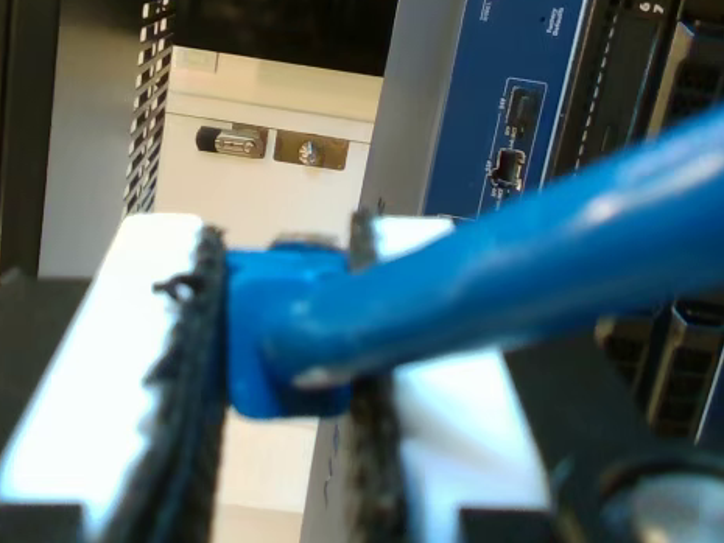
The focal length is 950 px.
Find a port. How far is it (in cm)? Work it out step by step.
Position in the image: (523, 101)
Edges: (518, 138), (527, 87)
Size in the image = √((527 − 518)² + (138 − 87)²) = 52 px
Real size ≈ 2.0 cm
Distance from the camera = focal length × real size ÷ size in the image = 950 × 2.0 ÷ 52 = 36.5 cm
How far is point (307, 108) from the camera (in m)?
3.091
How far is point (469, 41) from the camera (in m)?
0.361
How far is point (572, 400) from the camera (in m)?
0.076
